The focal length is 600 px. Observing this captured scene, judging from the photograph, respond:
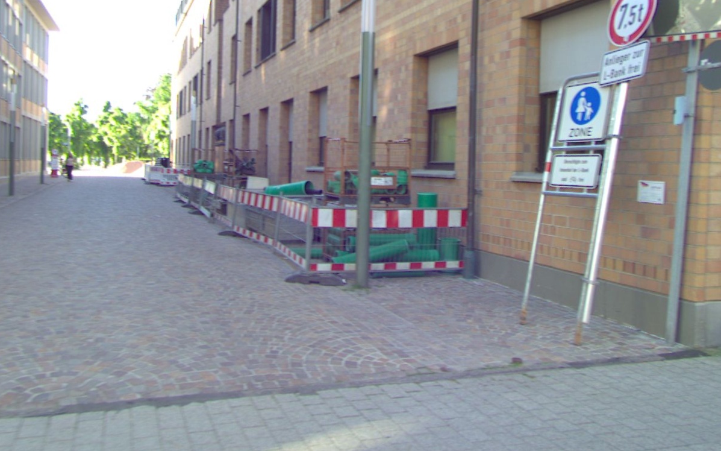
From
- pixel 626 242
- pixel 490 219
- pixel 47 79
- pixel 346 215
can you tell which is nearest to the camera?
pixel 626 242

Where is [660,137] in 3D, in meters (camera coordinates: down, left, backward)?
(-0.83, -2.88, -6.21)

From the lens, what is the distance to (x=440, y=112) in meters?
11.2

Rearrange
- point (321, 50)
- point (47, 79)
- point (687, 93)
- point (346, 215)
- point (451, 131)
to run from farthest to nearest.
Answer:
point (47, 79)
point (321, 50)
point (451, 131)
point (346, 215)
point (687, 93)

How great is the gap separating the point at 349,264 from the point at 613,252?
324 cm

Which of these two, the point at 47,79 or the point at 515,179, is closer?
the point at 515,179

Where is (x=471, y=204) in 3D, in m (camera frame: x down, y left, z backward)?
(-0.32, -1.60, -9.07)

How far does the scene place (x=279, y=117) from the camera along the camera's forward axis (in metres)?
19.3

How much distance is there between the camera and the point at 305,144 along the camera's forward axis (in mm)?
16952

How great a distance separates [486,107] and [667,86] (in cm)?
295

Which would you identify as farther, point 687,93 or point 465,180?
point 465,180

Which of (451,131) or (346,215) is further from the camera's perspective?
(451,131)

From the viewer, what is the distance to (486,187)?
29.7ft

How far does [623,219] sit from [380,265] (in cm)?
314

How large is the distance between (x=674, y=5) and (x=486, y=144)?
11.2ft

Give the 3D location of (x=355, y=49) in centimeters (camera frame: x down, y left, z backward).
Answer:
(-383, 12, -1338)

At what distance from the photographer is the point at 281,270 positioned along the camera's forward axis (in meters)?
8.68

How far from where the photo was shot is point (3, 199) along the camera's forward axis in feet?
61.4

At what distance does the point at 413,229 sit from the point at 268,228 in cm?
387

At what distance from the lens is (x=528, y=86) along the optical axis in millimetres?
8318

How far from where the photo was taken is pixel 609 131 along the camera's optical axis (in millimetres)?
6042

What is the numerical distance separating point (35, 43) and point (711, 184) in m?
50.2

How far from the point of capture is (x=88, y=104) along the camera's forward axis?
7424 centimetres
